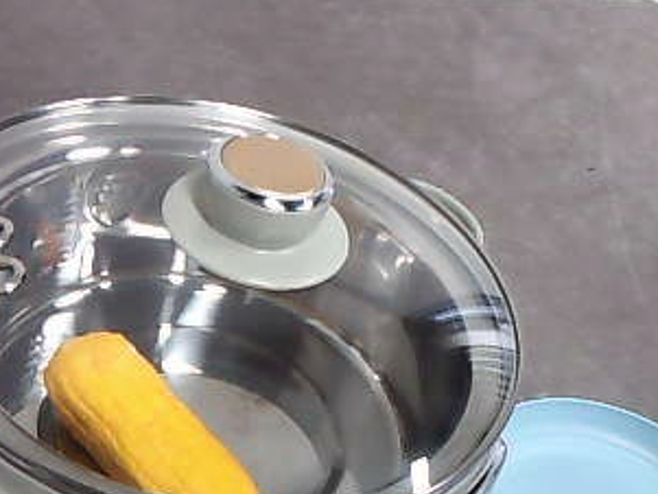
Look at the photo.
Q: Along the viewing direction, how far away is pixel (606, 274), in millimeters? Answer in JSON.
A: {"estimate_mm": 716}
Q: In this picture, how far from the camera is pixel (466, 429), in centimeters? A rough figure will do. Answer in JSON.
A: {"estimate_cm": 38}
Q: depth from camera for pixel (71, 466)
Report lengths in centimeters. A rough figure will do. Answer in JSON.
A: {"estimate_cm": 31}
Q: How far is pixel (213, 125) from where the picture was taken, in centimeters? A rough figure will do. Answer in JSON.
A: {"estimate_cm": 48}
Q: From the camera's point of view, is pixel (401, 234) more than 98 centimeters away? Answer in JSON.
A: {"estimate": false}
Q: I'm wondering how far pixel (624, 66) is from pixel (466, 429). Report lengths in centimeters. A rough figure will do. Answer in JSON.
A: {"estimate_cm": 72}
